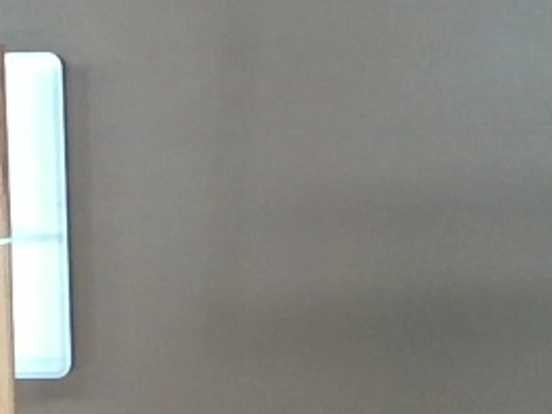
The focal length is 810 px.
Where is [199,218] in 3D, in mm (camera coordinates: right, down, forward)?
(-58, 9, 604)

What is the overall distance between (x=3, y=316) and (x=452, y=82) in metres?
0.363

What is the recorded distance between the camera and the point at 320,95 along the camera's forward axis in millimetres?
608

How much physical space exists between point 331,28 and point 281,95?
60mm

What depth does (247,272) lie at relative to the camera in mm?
613

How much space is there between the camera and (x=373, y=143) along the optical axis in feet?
2.022

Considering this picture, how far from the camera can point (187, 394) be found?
2.019 ft

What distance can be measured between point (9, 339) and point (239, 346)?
18.3 centimetres

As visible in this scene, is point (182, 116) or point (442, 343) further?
point (442, 343)

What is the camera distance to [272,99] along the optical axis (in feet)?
1.979

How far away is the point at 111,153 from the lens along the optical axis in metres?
0.591

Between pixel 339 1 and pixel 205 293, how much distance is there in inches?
9.33

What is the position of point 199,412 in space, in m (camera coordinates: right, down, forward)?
(-0.060, 0.158, 0.618)

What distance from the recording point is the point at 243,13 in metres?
0.595

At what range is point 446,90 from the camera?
62.0cm

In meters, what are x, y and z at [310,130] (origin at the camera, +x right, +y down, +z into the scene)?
(0.023, -0.056, 0.609)

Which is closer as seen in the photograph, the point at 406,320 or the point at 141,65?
the point at 141,65

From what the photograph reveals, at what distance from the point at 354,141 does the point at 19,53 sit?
255mm

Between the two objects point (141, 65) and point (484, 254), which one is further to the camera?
point (484, 254)

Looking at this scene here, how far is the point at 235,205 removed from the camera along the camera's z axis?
60.7 cm

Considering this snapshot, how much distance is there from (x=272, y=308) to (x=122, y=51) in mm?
222
